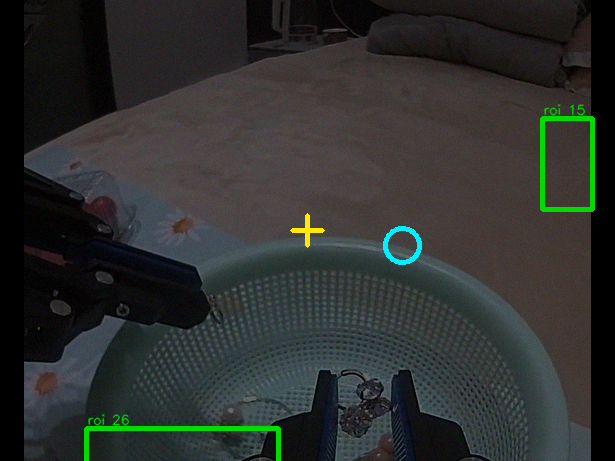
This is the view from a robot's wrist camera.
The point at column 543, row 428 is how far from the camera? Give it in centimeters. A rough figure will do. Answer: Maybe 15 cm.
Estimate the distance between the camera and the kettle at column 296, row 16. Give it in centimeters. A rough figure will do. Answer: It's about 164 cm away.
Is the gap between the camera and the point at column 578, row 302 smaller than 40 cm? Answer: yep
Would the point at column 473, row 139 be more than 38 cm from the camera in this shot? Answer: yep
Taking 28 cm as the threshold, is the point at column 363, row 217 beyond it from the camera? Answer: yep
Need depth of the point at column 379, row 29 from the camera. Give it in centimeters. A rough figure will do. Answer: The camera is 125 cm from the point at column 379, row 29.
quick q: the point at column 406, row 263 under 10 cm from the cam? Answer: nope
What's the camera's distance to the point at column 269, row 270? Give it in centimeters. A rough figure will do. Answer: Depth: 25 cm.
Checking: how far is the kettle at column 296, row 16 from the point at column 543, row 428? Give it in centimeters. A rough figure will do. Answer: Looks like 178 cm.
